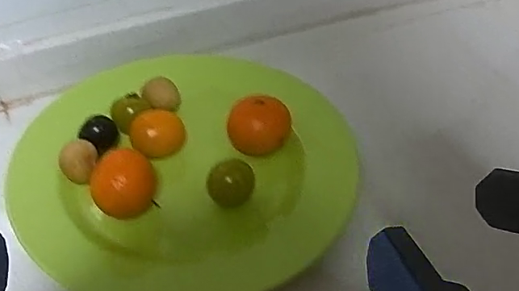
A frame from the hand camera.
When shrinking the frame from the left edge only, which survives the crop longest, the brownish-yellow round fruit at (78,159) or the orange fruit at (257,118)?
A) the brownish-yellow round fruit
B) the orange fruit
B) the orange fruit
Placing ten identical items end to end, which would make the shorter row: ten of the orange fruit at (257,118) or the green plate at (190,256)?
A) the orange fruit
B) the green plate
A) the orange fruit
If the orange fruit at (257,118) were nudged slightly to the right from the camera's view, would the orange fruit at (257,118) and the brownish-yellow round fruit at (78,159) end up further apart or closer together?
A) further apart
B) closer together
A) further apart
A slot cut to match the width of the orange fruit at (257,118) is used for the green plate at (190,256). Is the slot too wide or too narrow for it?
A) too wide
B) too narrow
B) too narrow
